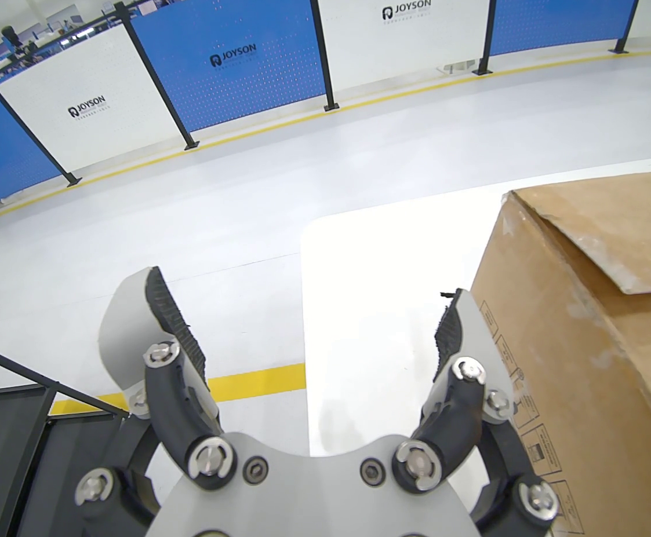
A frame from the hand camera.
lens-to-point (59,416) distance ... 0.94 meters
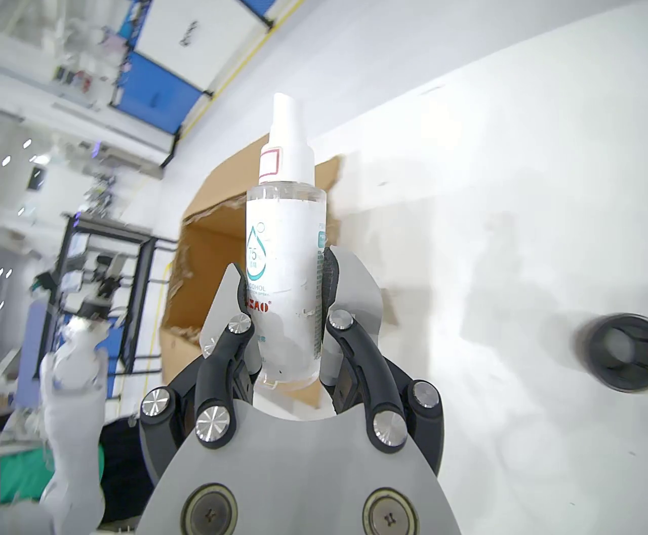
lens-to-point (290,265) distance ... 0.10 meters
